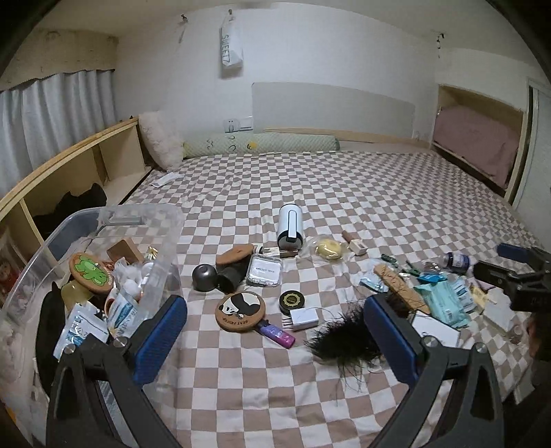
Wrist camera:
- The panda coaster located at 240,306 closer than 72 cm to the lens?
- Yep.
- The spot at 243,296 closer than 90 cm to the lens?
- Yep.
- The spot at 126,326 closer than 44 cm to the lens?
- Yep.
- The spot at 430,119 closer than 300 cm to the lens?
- Yep.
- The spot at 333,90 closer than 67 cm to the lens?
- Nope.
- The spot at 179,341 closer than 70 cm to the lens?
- Yep.
